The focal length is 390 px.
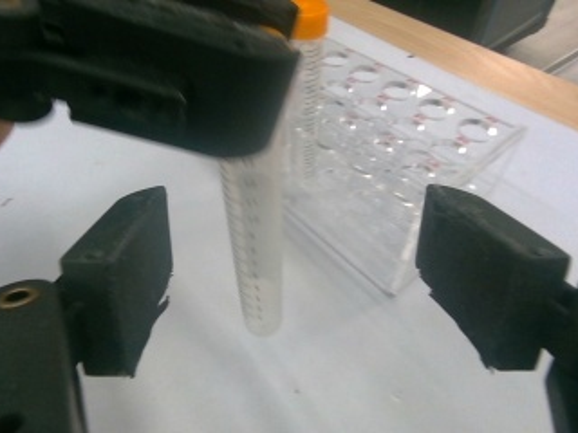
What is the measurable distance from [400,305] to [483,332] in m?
0.138

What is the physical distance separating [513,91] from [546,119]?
77 mm

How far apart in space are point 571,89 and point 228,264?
365 mm

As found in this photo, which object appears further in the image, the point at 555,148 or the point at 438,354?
the point at 555,148

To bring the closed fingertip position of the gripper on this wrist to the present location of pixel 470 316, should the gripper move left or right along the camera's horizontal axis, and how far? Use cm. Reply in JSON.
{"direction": "right", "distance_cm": 3.5}

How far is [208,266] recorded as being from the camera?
0.751ft

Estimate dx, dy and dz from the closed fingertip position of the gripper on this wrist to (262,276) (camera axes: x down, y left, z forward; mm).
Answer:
(13, 11, 12)

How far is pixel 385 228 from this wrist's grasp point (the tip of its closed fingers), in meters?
0.094

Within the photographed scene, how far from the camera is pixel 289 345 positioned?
19.9 cm

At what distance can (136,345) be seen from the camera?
0.078 meters

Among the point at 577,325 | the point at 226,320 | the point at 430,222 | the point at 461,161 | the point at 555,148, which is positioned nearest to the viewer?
the point at 577,325

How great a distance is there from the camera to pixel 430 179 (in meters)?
0.176

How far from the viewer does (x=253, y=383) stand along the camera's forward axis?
18.7 cm

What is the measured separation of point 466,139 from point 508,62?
0.289m

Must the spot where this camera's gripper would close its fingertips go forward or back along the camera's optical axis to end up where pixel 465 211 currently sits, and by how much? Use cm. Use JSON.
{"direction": "back", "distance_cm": 2.8}

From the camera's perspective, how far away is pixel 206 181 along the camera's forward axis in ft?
0.900

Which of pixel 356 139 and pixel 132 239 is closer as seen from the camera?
pixel 132 239

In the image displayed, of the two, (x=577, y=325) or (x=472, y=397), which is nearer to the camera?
(x=577, y=325)

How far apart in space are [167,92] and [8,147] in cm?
31.0

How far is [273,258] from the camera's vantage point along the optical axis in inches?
4.74

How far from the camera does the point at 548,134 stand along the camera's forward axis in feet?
0.999

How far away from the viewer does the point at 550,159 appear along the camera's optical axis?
0.287 meters

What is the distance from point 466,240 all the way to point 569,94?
1.263ft

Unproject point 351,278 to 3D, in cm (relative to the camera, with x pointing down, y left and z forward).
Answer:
(3.5, -3.5, 22.5)

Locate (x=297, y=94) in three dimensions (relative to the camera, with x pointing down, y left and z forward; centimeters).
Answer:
(-6.2, -0.4, 19.9)

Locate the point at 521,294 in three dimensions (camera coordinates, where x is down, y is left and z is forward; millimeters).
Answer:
(14, -41, 72)

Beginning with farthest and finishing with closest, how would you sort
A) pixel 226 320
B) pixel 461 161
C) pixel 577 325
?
1. pixel 226 320
2. pixel 461 161
3. pixel 577 325
